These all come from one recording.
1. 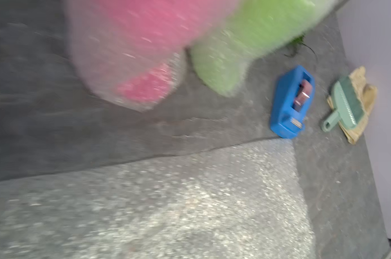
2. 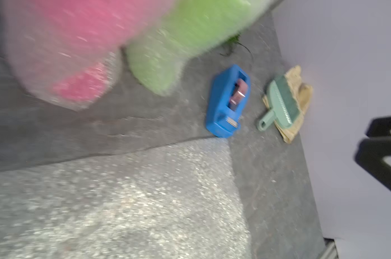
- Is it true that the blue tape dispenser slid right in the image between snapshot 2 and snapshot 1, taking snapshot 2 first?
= yes
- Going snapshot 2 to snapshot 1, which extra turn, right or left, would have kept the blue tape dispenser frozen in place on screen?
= right
